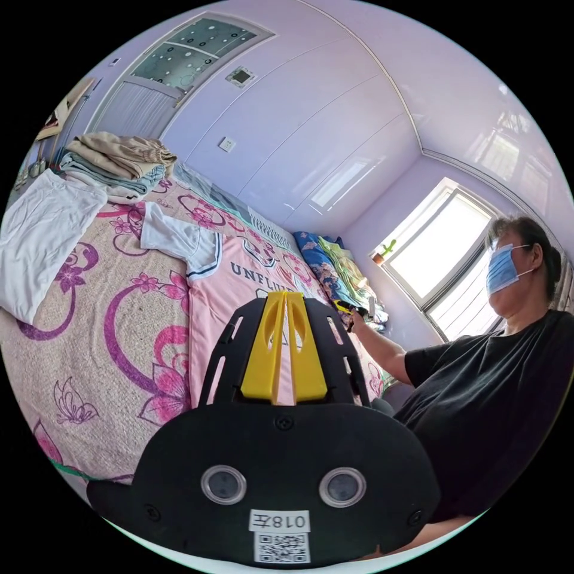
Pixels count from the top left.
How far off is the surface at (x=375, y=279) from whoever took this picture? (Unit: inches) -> The surface at (x=375, y=279) sits about 69.7 in away.
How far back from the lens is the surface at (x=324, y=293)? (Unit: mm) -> It's about 1274 mm away.
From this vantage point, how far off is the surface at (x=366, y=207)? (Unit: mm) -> I'd say 2011 mm.
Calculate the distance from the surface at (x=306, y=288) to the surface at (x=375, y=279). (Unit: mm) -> Just about 1153 mm.
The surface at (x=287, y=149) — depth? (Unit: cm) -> 125.7 cm.
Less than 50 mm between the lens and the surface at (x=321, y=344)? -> Nope.
